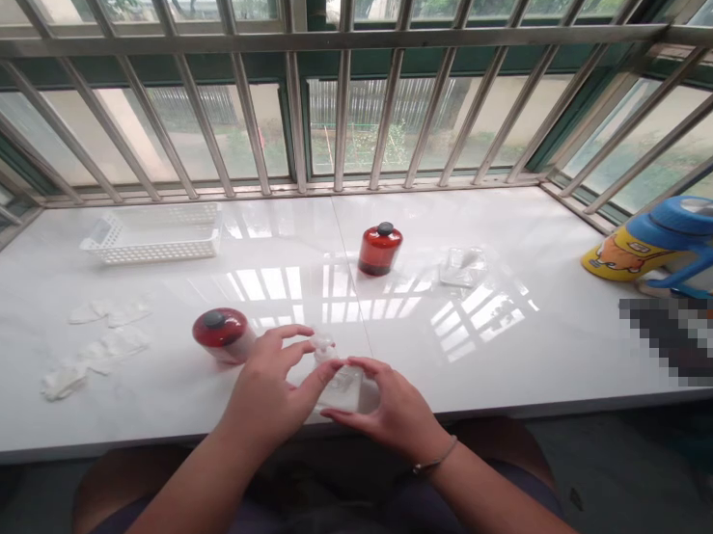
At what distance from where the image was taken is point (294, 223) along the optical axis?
40.15 inches

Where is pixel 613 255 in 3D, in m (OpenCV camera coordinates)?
(0.474, -0.032, 0.624)

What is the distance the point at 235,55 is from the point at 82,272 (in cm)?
63.9

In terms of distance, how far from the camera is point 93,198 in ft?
2.332

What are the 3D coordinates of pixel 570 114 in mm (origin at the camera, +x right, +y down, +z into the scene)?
(524, -503, 782)

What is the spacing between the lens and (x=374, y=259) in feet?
1.902

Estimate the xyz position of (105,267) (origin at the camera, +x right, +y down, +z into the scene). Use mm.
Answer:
(-542, 3, 579)

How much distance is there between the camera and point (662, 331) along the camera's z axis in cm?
64.5

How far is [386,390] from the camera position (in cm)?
38.0

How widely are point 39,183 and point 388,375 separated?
40.55 inches

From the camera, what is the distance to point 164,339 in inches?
18.71

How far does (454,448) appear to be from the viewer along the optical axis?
38.0 cm

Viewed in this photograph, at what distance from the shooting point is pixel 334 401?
392 millimetres

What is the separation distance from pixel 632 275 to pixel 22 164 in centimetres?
137.7

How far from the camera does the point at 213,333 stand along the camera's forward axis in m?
0.378
